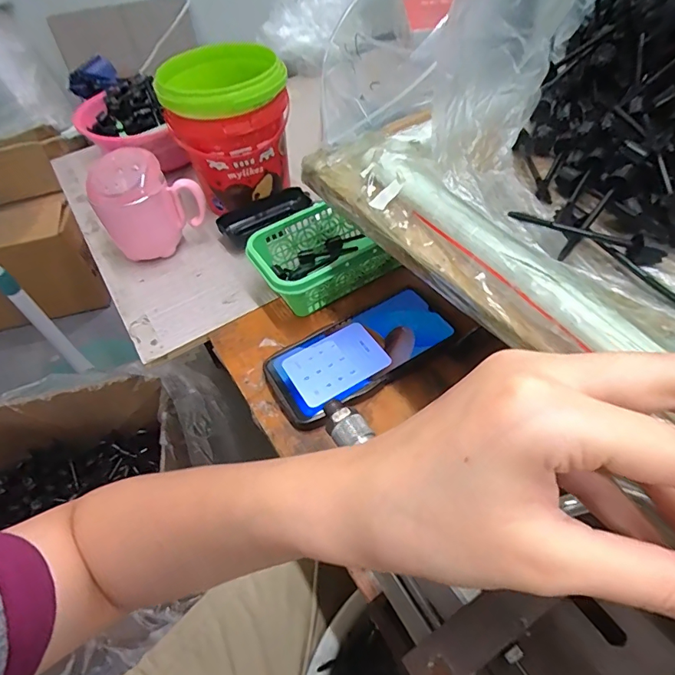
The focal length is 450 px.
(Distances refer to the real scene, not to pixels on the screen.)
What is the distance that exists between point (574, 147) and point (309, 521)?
299 mm

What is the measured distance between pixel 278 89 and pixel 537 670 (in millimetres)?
509

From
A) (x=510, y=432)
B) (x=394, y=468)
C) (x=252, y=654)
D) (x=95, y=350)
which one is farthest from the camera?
(x=95, y=350)

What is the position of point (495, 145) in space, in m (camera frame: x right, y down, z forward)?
(0.103, -0.125, 0.292)

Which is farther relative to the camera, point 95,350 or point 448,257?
point 95,350

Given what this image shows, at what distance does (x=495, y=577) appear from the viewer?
126 millimetres

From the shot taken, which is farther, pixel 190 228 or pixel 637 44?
pixel 190 228

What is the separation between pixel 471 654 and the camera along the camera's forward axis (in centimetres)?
18.1

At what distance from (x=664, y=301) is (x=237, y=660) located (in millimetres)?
413

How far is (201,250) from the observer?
0.525 metres

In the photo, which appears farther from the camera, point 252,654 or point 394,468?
point 252,654

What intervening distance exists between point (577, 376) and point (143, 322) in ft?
1.388

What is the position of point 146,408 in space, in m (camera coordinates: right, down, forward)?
(-0.339, 0.126, 0.797)

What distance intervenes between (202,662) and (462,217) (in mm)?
413

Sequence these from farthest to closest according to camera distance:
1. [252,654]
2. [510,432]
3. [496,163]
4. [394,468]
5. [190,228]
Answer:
[190,228] → [252,654] → [496,163] → [394,468] → [510,432]

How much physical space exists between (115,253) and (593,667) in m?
0.554

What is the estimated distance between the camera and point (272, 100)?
1.509 feet

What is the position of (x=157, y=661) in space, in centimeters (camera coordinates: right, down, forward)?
(-16.0, 28.8, 39.8)

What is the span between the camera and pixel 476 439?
0.123m

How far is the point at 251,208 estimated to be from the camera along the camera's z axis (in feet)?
1.756

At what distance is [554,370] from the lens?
0.133m

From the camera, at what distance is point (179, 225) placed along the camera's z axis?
0.498 metres

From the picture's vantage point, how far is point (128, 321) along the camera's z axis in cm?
46.4
